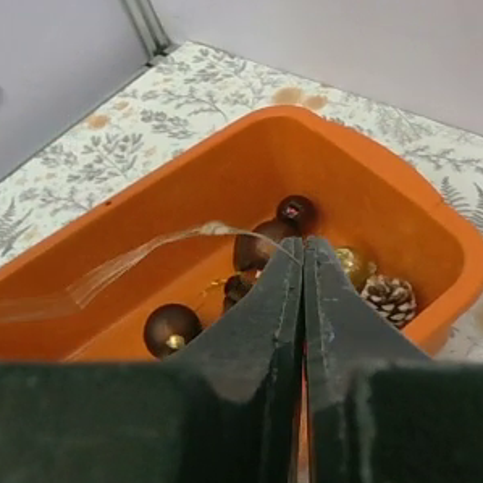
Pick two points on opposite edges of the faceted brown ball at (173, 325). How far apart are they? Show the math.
Physical size ≈ 4.4 cm
Edges: (146, 343), (193, 312)
Size in the image = √((193 − 146)² + (343 − 312)²) = 56 px
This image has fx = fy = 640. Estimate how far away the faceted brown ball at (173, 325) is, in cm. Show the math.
Distance from the camera = focal length × physical size / size in the image = 640 × 4.4 / 56 = 50.3 cm
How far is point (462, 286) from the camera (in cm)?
40.5
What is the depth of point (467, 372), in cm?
3.4
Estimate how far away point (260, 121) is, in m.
0.578
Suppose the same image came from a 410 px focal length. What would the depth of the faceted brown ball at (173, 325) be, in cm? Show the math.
Distance from the camera = focal length × physical size / size in the image = 410 × 4.4 / 56 = 32.2 cm
